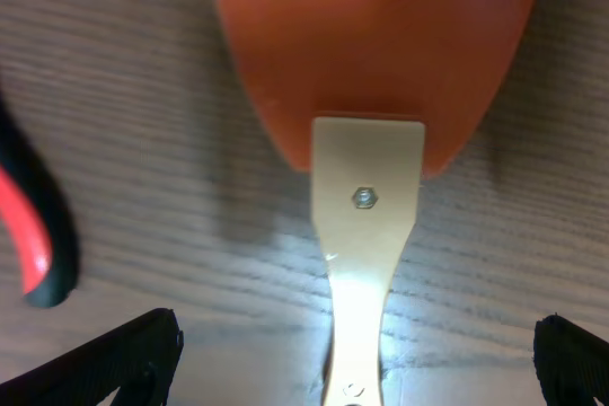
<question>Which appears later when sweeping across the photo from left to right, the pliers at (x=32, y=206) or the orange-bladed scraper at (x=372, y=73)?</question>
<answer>the orange-bladed scraper</answer>
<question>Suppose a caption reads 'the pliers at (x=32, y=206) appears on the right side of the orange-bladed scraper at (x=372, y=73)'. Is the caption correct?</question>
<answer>no</answer>
